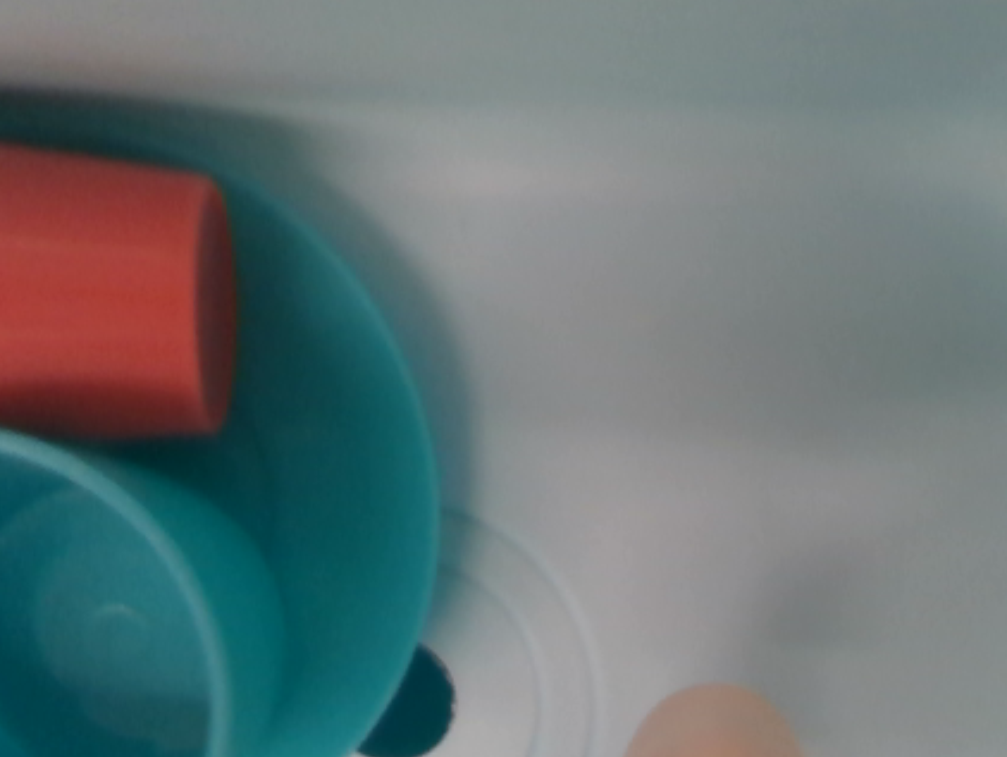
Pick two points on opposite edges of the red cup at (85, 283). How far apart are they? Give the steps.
True span ≈ 3.2 cm
Endpoints: (85, 158), (85, 435)
Apparent span = 435 - 158 = 277 px
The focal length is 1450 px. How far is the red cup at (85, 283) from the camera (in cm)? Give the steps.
Depth = focal length × true span / apparent span = 1450 × 3.2 / 277 = 16.8 cm
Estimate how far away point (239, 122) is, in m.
0.189
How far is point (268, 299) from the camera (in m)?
0.189
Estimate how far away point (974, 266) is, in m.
0.197
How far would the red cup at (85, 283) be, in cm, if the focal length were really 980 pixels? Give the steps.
Depth = focal length × true span / apparent span = 980 × 3.2 / 277 = 11.3 cm
